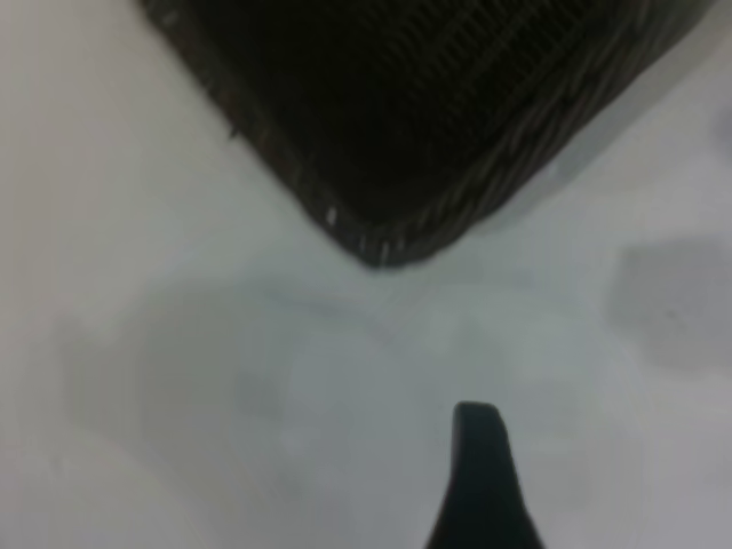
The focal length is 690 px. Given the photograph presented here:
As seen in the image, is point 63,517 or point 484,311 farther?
point 63,517

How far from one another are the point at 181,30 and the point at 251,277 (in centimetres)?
15.3

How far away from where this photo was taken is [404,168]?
0.32 meters

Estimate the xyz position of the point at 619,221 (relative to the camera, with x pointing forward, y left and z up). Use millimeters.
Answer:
(303, -112, 26)

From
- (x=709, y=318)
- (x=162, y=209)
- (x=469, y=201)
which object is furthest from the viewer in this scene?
(x=162, y=209)

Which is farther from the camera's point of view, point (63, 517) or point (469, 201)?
point (63, 517)

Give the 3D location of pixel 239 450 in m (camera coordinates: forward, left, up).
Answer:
(0.403, 0.069, -0.098)

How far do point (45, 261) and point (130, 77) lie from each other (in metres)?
0.13

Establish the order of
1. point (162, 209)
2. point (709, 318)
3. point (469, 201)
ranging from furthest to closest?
point (162, 209)
point (709, 318)
point (469, 201)

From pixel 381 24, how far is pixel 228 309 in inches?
6.82

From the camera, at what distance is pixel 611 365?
0.31 meters

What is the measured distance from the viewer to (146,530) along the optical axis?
1.451ft

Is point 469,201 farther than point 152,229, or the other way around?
point 152,229

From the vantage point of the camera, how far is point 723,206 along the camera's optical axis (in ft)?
0.94

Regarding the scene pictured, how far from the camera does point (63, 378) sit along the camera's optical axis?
454 millimetres

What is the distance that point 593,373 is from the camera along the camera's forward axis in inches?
12.38

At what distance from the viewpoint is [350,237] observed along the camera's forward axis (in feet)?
0.77

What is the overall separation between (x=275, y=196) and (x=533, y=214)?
0.14 meters

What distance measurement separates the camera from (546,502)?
1.084 ft

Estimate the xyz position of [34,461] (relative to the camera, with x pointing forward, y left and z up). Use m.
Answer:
(0.475, 0.220, -0.123)

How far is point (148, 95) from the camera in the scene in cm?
39.8

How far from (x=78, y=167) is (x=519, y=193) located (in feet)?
0.88

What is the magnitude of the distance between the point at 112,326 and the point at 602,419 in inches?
11.32
